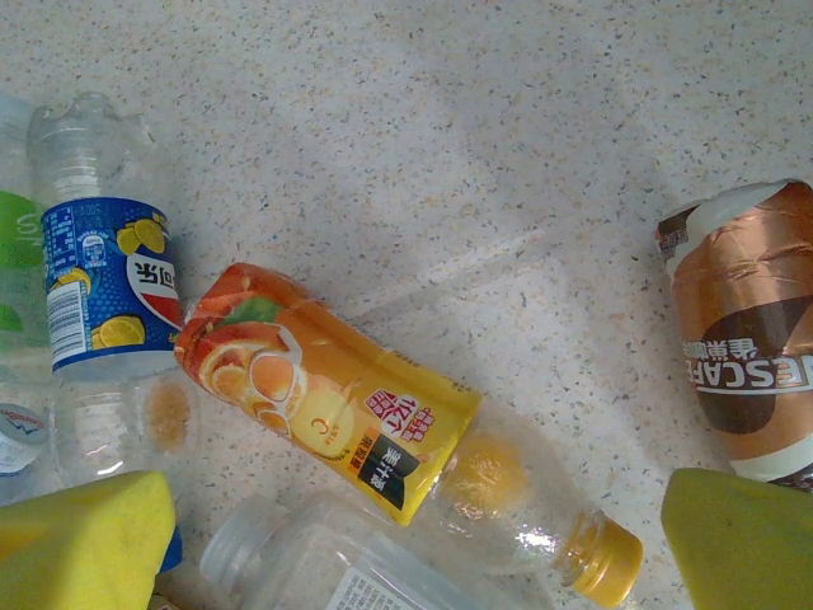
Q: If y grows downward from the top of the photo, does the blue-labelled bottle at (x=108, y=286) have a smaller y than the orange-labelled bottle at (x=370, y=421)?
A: yes
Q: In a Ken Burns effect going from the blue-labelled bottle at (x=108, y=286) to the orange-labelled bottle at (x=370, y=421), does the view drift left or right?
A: right
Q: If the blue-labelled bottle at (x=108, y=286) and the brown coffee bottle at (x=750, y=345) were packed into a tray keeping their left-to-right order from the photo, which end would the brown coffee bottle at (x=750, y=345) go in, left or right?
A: right
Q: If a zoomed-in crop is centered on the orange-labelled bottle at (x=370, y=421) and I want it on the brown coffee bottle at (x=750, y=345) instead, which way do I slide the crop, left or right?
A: right
